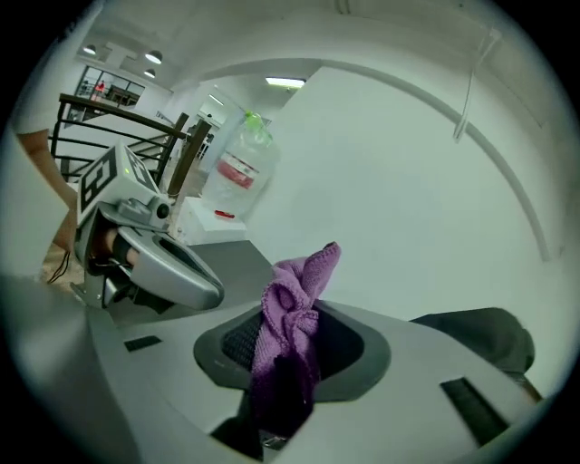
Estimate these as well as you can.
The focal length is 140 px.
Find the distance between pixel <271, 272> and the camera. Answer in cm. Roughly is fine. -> about 75 cm
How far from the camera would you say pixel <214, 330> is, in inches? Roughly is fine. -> about 2 in
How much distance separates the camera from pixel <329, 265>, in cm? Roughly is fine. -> about 10 cm
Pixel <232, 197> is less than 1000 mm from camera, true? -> yes
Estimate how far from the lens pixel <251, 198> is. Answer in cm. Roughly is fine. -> about 69 cm
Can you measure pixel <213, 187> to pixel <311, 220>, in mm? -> about 508 mm
